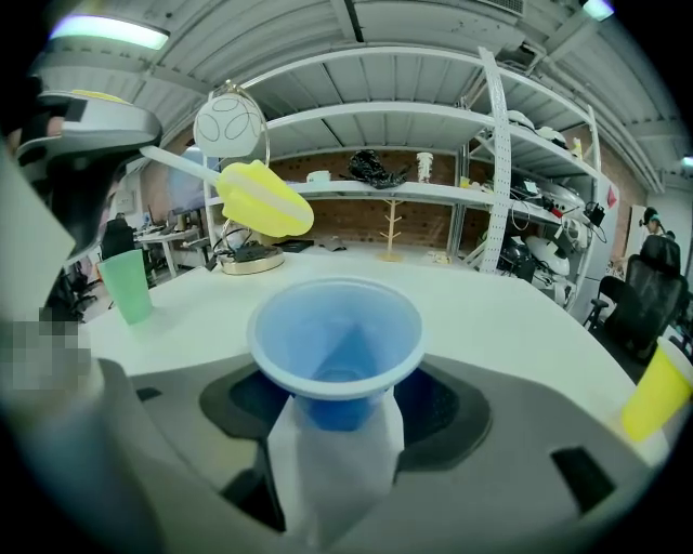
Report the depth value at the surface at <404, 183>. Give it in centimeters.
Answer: 74.0 centimeters.
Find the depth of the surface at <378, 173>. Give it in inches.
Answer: 29.3 inches.
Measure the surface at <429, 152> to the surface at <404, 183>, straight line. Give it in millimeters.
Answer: 804 millimeters.
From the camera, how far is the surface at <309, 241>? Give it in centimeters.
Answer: 131.4 centimeters.
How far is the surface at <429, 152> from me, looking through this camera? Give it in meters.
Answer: 1.116 meters.
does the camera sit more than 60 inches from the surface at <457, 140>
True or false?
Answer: False.
